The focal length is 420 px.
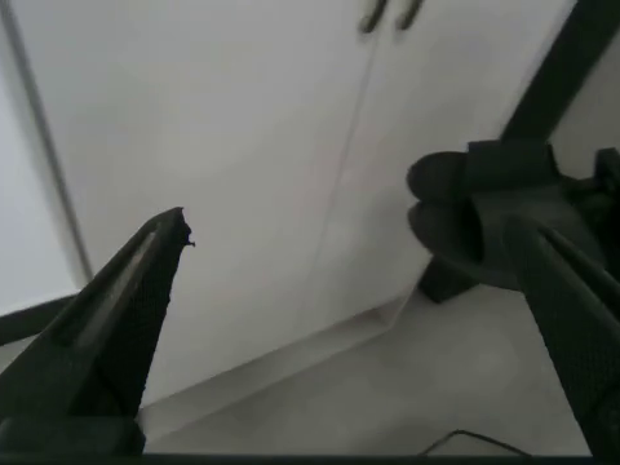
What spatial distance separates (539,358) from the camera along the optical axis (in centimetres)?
84.1

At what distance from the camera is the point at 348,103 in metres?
0.33

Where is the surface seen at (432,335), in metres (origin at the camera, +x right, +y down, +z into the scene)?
(0.242, 0.204, 0.829)

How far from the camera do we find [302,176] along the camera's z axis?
350mm

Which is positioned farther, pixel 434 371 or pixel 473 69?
pixel 434 371

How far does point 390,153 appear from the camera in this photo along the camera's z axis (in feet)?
1.30

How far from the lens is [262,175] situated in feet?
1.06

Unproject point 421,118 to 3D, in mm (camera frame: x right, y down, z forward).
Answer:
(103, -106, 389)

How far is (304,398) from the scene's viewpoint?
69.6 centimetres

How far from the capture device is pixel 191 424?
62.5 centimetres

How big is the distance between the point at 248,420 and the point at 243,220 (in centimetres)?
44.0

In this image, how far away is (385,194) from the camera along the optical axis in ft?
1.44

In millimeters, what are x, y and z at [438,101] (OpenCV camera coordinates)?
(118, -121, 387)

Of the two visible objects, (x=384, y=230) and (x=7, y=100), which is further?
(x=384, y=230)

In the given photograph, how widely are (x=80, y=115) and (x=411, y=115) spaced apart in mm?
268

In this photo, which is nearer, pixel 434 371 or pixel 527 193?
pixel 527 193

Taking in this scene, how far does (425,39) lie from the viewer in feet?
1.07

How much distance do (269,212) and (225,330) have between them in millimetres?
158

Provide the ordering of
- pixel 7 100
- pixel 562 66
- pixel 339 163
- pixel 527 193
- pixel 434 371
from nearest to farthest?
pixel 7 100 → pixel 527 193 → pixel 339 163 → pixel 562 66 → pixel 434 371

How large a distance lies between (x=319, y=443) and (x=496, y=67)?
57.6cm

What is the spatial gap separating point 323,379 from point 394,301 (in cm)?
18.3

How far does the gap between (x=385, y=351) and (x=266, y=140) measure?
59.1 centimetres

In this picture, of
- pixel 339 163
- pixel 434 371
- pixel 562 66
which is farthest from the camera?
pixel 434 371
